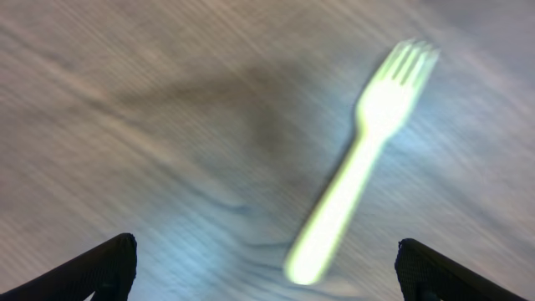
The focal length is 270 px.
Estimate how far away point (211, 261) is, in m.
0.18
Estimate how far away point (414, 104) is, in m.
0.16
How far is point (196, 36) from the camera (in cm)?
16.8
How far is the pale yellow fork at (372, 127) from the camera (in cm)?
16.4
